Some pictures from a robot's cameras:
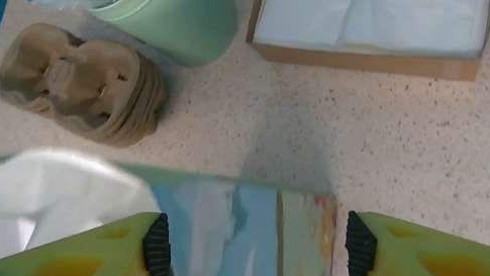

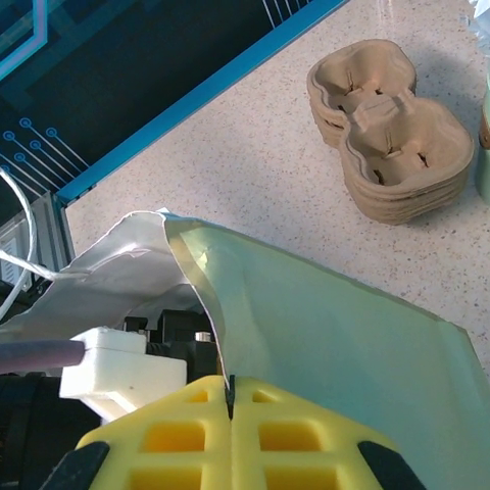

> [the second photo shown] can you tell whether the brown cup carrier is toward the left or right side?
Right
